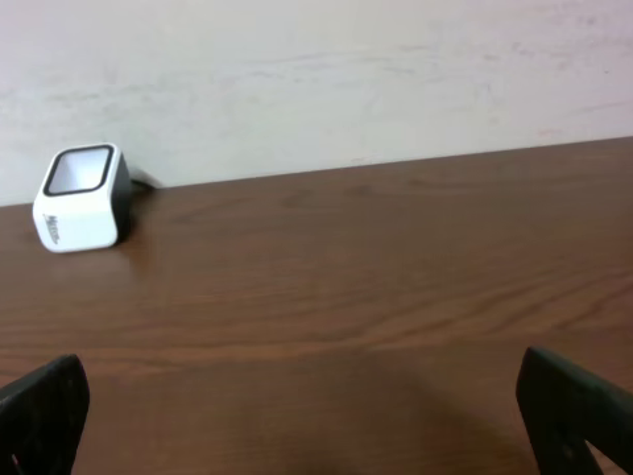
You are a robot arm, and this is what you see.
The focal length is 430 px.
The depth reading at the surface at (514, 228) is 44.7 cm.
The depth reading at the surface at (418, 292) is 37.2 cm.
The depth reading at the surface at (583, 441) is 8.4 cm.
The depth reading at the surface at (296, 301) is 37.5 cm.
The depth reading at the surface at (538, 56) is 55.0 cm.
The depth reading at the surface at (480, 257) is 40.9 cm.
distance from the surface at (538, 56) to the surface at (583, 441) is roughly 58.5 cm
